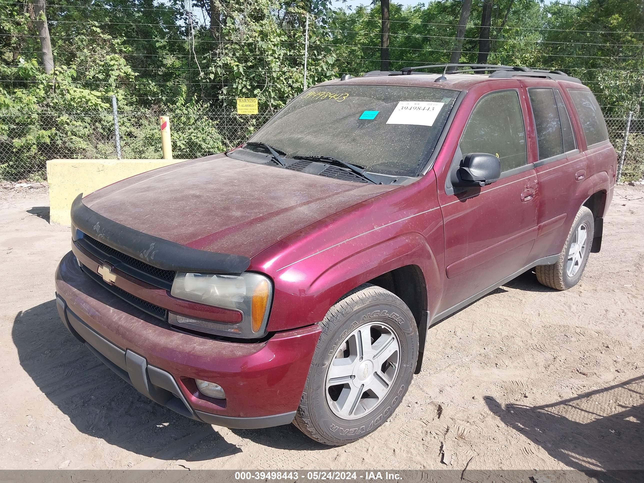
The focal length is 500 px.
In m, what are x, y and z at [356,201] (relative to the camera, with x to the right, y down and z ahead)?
(0.19, -0.22, 2.66)

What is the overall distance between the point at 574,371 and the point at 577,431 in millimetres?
718

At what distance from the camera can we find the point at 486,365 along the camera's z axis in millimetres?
3582

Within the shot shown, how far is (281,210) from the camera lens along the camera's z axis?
2607 mm

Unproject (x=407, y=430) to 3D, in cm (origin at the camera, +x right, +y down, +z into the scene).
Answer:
(50, 110, 289)

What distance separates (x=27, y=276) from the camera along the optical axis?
4898 mm

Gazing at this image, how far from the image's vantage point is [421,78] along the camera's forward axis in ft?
12.2

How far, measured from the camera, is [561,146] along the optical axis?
4.12 meters

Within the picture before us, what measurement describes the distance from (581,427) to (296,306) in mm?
1985

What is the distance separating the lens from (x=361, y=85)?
3.83 m

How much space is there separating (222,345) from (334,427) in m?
0.80

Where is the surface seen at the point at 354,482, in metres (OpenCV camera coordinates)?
(0.17, 1.21, 2.49)

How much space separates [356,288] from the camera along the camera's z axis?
258cm

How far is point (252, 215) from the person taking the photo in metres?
2.56

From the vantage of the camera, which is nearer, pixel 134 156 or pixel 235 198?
pixel 235 198

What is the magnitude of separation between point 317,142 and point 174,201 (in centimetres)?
112

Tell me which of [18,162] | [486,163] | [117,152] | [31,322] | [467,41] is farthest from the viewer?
[467,41]

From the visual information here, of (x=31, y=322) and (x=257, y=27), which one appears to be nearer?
(x=31, y=322)

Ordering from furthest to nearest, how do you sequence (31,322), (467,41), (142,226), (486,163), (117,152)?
(467,41) > (117,152) > (31,322) > (486,163) > (142,226)

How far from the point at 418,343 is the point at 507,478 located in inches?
32.4

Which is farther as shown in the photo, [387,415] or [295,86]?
[295,86]

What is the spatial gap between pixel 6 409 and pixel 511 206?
3.46 metres

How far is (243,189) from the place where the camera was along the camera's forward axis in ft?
9.68
